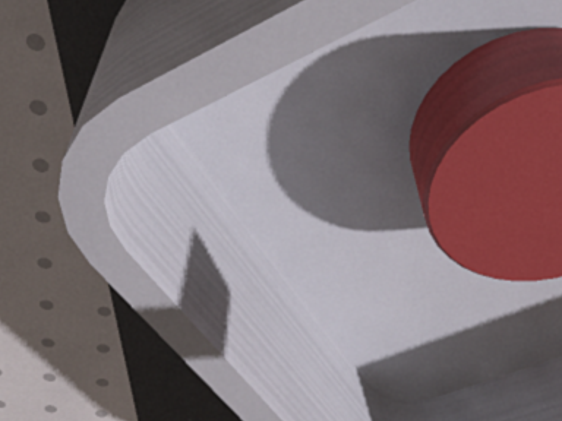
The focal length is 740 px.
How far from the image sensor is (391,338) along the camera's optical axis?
206 mm

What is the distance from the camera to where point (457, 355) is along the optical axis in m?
0.210

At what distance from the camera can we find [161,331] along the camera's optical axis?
13.5 centimetres

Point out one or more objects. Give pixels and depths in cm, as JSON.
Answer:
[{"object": "cylinder", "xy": [542, 155], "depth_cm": 14.2}, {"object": "tray", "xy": [439, 351], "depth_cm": 20.9}]

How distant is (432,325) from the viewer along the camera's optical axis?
0.202 meters

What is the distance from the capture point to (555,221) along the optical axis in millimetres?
152

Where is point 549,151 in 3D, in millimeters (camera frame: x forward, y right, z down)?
(141, 51, -11)

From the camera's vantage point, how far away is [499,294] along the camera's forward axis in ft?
0.641

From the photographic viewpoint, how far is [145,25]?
122 millimetres

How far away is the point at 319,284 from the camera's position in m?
0.192

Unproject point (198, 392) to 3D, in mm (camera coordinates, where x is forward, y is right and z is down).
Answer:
(224, -25, 55)
